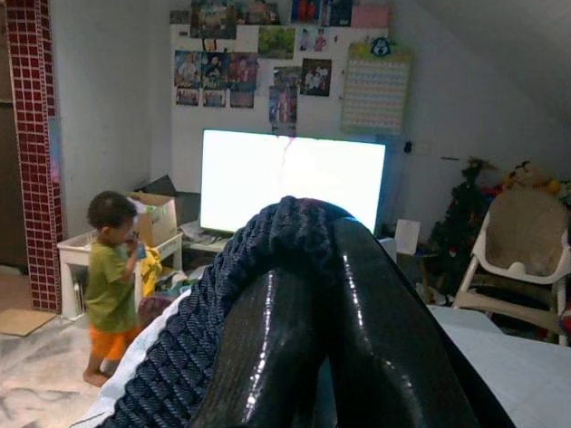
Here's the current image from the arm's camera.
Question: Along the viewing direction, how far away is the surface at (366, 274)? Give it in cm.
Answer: 6.6

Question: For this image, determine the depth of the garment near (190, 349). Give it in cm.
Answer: 9.8

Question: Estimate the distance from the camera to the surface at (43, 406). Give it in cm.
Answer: 131.0

